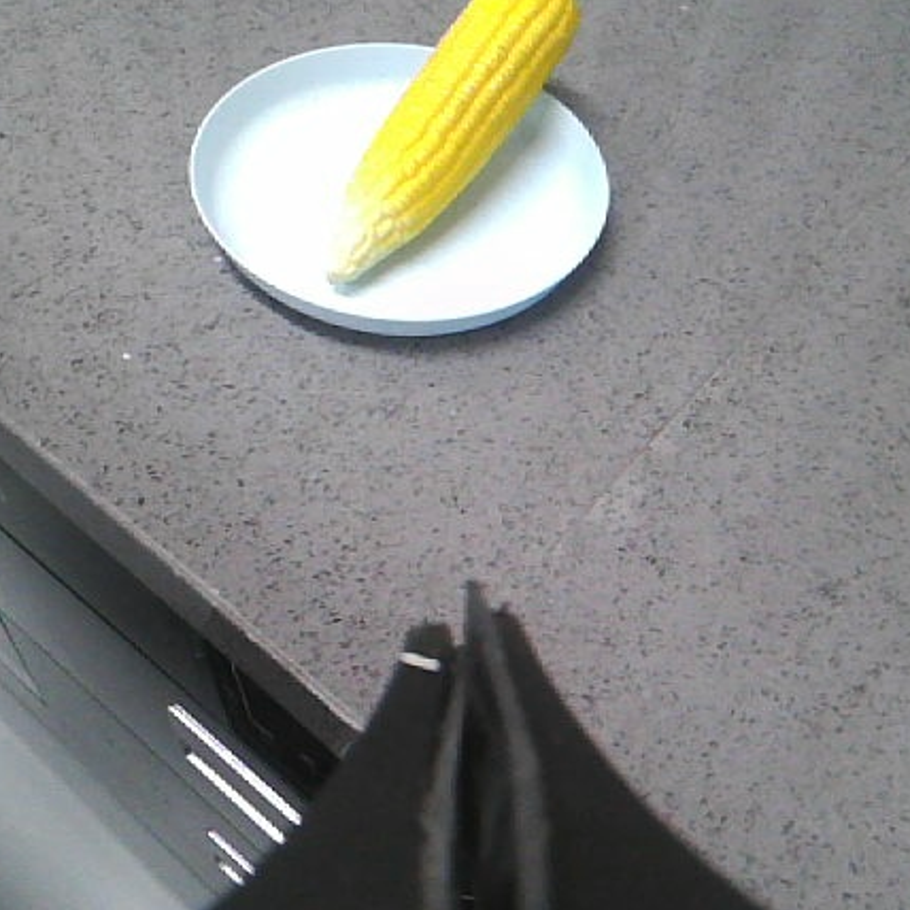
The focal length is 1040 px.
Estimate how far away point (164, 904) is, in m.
1.08
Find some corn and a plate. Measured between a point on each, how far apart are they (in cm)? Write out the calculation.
Corn: pixel (496, 54), depth ≈ 45.6 cm
Plate: pixel (279, 145), depth ≈ 49.0 cm
Gap in the image plane ≈ 10.4 cm
Depth gap = 49.0 − 45.6 = 3.4 cm
Straight-line distance = √(gap in the image plane² + depth gap²) = √(10.4² + 3.4²) = 10.9 cm
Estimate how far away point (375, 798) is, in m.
0.08
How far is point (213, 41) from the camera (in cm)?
54.2
